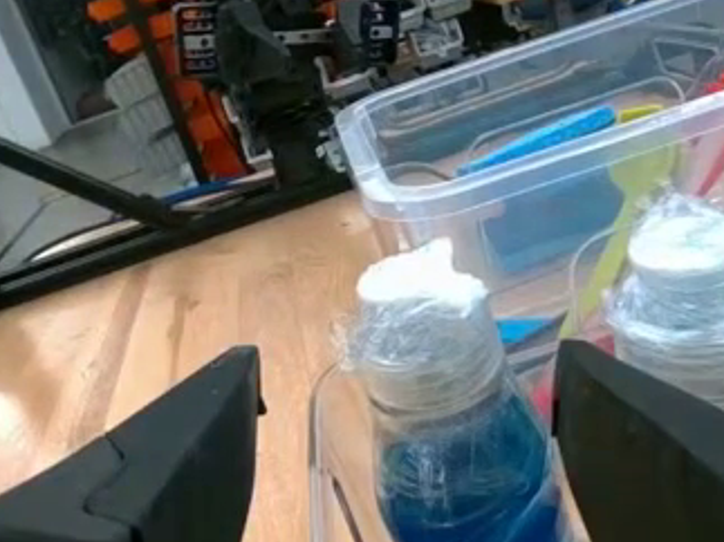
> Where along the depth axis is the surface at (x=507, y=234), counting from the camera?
The camera is 0.260 m from the surface at (x=507, y=234).
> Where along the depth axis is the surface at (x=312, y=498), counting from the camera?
The camera is 0.348 m from the surface at (x=312, y=498).
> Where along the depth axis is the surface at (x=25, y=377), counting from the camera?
The camera is 0.575 m from the surface at (x=25, y=377).
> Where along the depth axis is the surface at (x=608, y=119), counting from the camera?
The camera is 0.425 m from the surface at (x=608, y=119).
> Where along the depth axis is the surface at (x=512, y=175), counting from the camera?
The camera is 0.243 m from the surface at (x=512, y=175).
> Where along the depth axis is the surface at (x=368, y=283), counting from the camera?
The camera is 0.154 m from the surface at (x=368, y=283).
